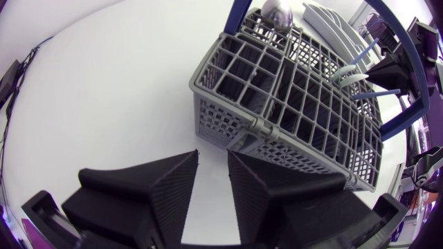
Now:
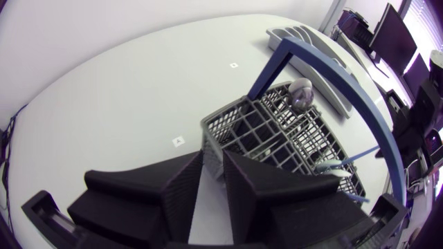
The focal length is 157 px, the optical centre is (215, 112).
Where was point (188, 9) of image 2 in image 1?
out of view
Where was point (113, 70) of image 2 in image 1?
[159, 5]
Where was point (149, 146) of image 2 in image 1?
[192, 62]
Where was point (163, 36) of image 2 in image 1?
out of view
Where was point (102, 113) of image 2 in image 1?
[143, 33]
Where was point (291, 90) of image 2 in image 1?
moved
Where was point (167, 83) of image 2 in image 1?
[214, 19]
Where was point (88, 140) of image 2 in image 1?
[123, 53]
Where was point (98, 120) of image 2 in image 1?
[138, 38]
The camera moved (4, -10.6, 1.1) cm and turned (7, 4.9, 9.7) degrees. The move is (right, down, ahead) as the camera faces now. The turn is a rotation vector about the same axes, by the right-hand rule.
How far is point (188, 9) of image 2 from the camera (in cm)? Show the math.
Same point in image 1: out of view, so can't triangulate
Depth by eye ~ 45.3 cm
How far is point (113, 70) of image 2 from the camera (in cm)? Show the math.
Same point in image 1: (159, 5)
Lens distortion: too large to triangulate
Depth by eye ~ 33.4 cm
